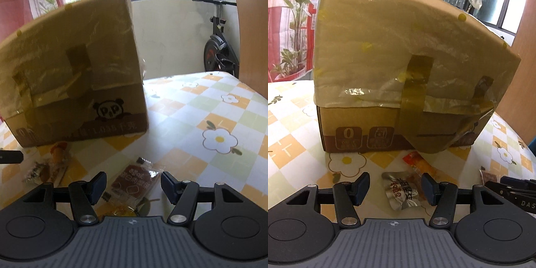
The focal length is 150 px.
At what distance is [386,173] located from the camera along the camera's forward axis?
210mm

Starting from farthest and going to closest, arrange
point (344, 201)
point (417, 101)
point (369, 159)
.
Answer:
1. point (369, 159)
2. point (417, 101)
3. point (344, 201)

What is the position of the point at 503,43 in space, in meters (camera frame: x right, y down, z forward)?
(0.141, -0.125, 0.150)

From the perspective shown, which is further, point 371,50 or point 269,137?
point 269,137

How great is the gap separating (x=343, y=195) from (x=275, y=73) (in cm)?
112.1

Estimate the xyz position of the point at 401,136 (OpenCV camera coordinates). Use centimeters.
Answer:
(-0.2, 0.3, 22.1)

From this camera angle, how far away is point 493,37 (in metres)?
0.141

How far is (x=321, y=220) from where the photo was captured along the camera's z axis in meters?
0.053

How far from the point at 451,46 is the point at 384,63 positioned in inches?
2.96

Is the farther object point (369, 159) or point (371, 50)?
point (369, 159)

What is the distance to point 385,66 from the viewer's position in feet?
0.468

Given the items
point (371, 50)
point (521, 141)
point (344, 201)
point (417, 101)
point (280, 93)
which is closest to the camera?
point (344, 201)

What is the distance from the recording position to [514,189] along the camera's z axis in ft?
0.572

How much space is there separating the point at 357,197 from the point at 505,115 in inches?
25.01

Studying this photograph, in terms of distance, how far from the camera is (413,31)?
4.83 inches

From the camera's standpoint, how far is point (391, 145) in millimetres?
230

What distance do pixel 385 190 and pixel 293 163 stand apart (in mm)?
138

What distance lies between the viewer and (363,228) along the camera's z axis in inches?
2.09

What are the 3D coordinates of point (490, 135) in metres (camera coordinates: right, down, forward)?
(0.238, 0.004, 0.366)

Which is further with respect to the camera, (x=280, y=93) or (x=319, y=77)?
(x=280, y=93)

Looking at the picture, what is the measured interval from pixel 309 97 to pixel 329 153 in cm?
18.0

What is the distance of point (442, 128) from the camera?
22.4 centimetres

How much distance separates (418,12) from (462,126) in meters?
0.179
